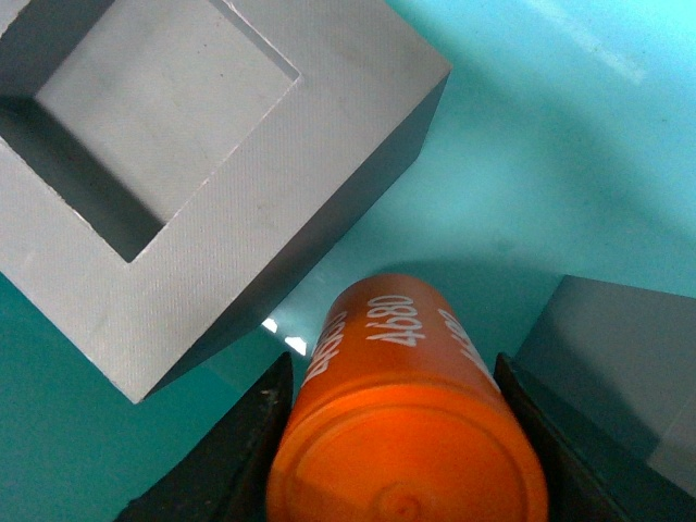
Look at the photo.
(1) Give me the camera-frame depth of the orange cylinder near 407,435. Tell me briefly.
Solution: Somewhere near 6.7 cm.
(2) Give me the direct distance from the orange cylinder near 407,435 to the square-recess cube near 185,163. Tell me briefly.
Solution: ~7.4 cm
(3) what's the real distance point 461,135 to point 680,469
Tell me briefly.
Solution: Approximately 11.8 cm.
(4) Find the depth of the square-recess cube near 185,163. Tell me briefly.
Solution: About 9.8 cm.
